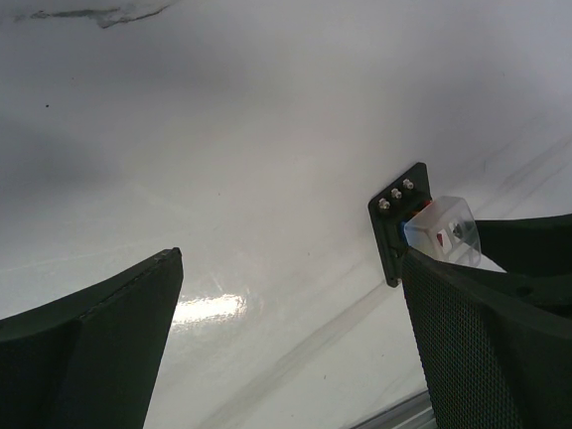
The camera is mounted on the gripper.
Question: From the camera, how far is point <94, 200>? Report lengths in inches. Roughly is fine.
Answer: Depth: 7 in.

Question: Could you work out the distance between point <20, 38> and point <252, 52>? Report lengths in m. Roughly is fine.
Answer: I'd say 0.10 m.

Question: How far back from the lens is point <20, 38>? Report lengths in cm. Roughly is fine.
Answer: It's about 15 cm away.

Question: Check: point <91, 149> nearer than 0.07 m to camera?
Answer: nope

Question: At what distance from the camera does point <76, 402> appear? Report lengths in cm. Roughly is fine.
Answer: Somewhere near 9 cm.

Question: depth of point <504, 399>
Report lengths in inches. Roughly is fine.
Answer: I'd say 3 in.

